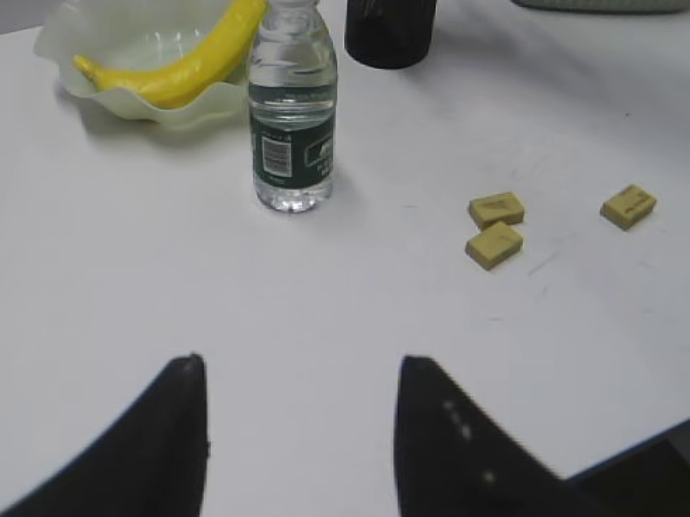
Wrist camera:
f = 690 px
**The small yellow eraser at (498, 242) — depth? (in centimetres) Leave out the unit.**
45.7

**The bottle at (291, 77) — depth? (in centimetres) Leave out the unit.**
41.6

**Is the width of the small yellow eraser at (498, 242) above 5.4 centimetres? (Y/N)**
N.

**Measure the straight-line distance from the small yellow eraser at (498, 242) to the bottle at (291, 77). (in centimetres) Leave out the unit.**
17.5

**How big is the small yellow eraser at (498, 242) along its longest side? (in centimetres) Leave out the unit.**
3.4

